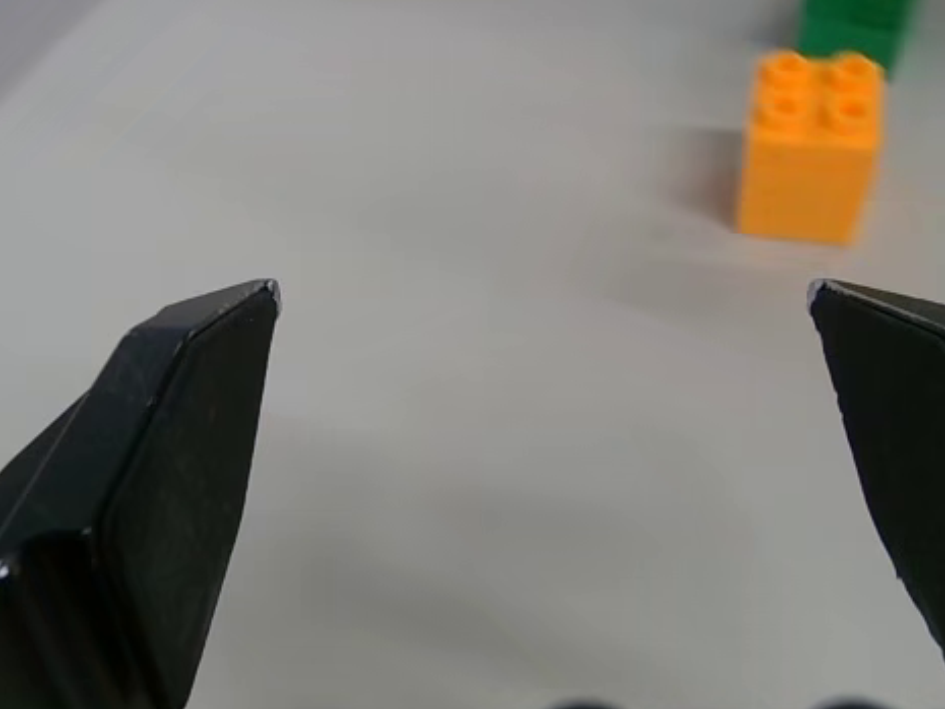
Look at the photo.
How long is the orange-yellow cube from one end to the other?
4.6cm.

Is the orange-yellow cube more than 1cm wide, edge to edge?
Yes.

